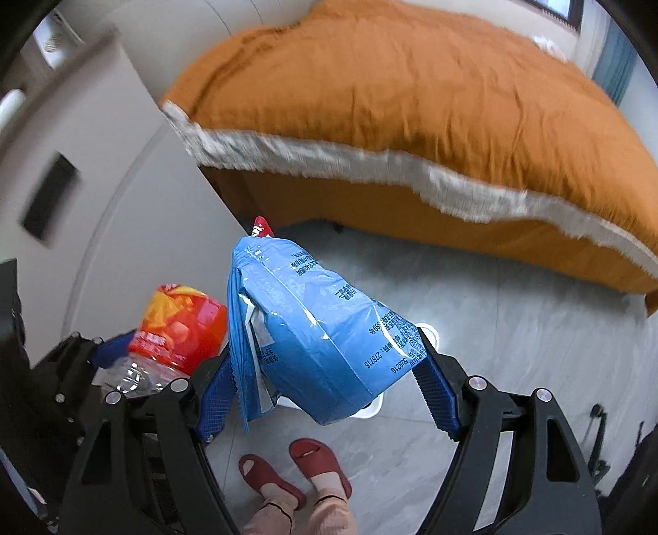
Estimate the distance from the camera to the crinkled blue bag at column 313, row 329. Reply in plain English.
Relative to the camera, the crinkled blue bag at column 313, row 329 sits at a depth of 3.2 inches.
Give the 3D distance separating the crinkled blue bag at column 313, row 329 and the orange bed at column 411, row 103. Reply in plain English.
The distance separating the crinkled blue bag at column 313, row 329 and the orange bed at column 411, row 103 is roughly 16.9 inches.
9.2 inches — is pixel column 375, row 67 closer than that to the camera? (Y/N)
N
